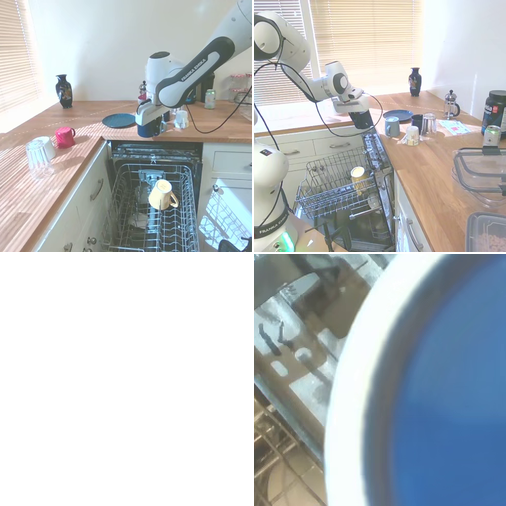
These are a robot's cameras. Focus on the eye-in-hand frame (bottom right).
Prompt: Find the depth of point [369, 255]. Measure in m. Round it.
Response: Around 0.35 metres

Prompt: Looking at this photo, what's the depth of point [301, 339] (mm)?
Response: Around 335 millimetres

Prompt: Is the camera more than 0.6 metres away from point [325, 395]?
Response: No

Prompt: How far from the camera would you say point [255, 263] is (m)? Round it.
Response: Around 0.31 metres

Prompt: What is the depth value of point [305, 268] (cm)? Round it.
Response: Around 31 centimetres

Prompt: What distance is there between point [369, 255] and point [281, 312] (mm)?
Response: Around 60 millimetres

